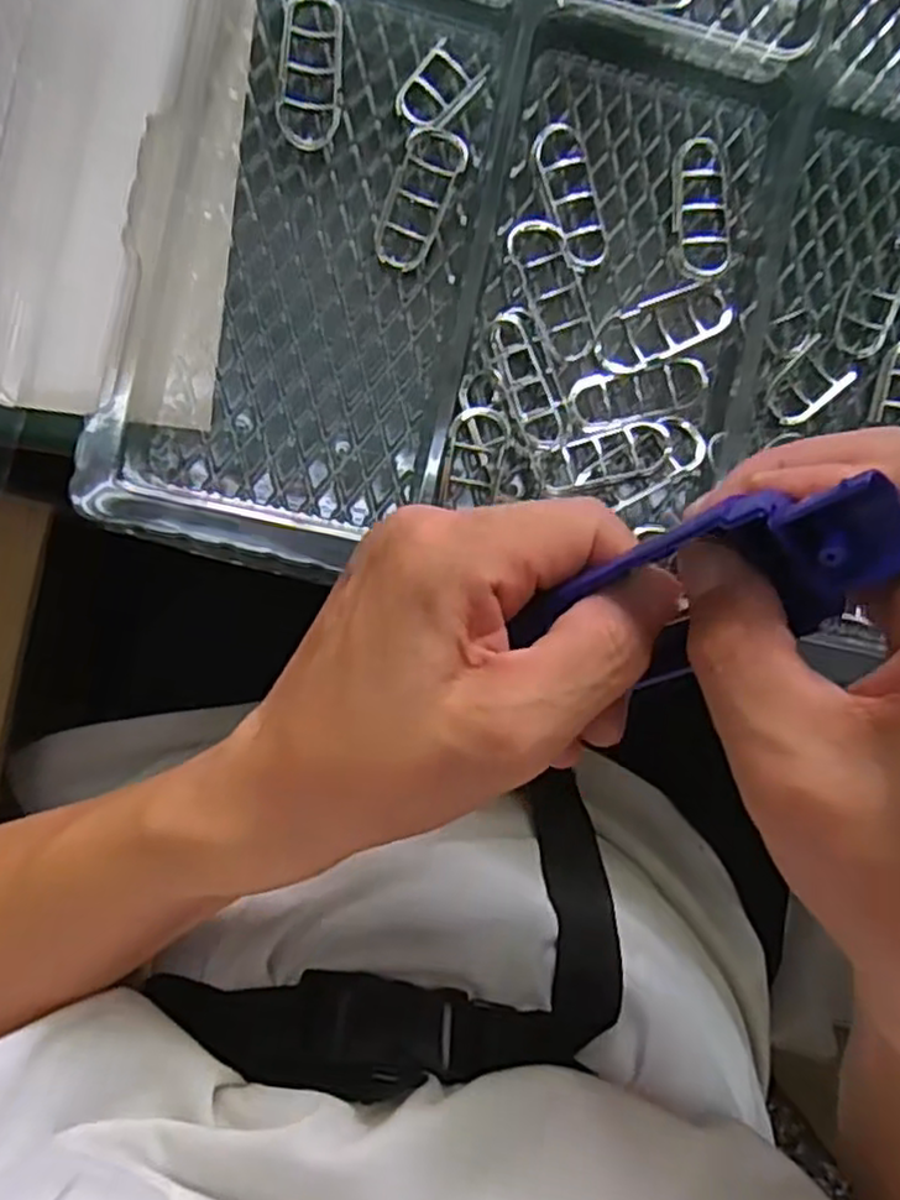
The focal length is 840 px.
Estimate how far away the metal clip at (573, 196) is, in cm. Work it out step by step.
Opposite edges: (551, 122), (586, 270)
Real size ≈ 5.7 cm
Size in pixels = sqrt((586 - 551)^2 + (270 - 122)^2) = 152 px
Depth = focal length * real size / size in pixels = 840 * 5.7 / 152 = 31.5 cm
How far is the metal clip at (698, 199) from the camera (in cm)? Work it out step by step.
Opposite edges: (697, 136), (703, 280)
Real size ≈ 5.5 cm
Size in pixels = sqrt((703 - 697)^2 + (280 - 136)^2) = 144 px
Depth = focal length * real size / size in pixels = 840 * 5.5 / 144 = 32.1 cm
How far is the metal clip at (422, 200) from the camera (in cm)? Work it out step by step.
Opposite edges: (446, 131), (394, 270)
Real size ≈ 5.4 cm
Size in pixels = sqrt((446 - 394)^2 + (270 - 131)^2) = 148 px
Depth = focal length * real size / size in pixels = 840 * 5.4 / 148 = 30.6 cm
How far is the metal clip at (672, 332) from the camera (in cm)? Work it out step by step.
Opposite edges: (594, 356), (728, 300)
Real size ≈ 5.5 cm
Size in pixels = sqrt((728 - 594)^2 + (356 - 300)^2) = 145 px
Depth = focal length * real size / size in pixels = 840 * 5.5 / 145 = 31.9 cm
